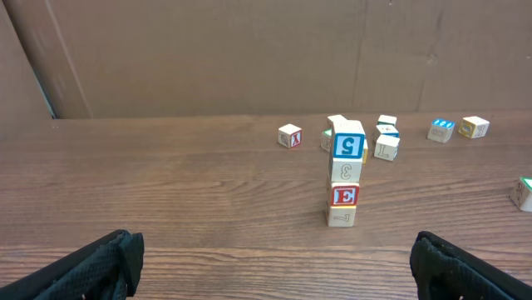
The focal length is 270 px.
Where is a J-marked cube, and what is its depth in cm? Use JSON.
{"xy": [291, 132], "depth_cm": 46.9}
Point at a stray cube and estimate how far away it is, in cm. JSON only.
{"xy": [386, 146], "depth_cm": 42.8}
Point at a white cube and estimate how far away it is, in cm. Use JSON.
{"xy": [386, 120], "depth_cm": 49.8}
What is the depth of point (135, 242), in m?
0.098
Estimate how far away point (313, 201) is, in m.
0.360
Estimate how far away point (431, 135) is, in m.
0.490
